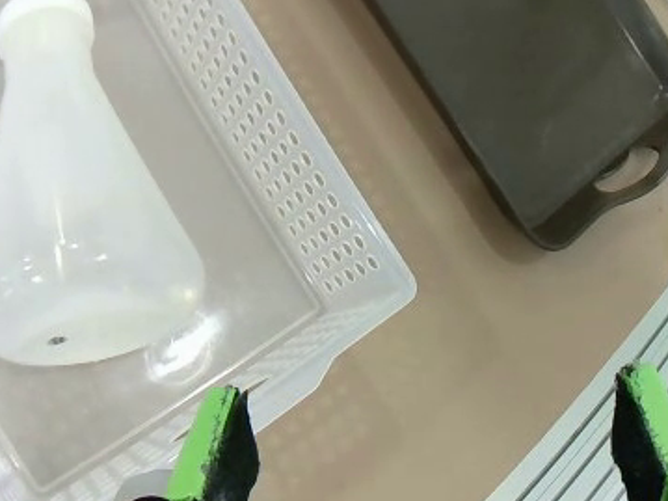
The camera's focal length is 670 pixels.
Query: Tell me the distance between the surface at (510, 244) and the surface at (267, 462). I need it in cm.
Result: about 21.7 cm
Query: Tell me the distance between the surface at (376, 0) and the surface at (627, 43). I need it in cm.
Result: about 27.5 cm
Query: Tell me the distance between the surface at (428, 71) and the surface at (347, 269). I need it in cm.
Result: about 17.7 cm
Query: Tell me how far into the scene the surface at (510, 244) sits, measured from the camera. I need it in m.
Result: about 0.442 m
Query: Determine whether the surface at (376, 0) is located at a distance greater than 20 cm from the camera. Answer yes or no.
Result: yes
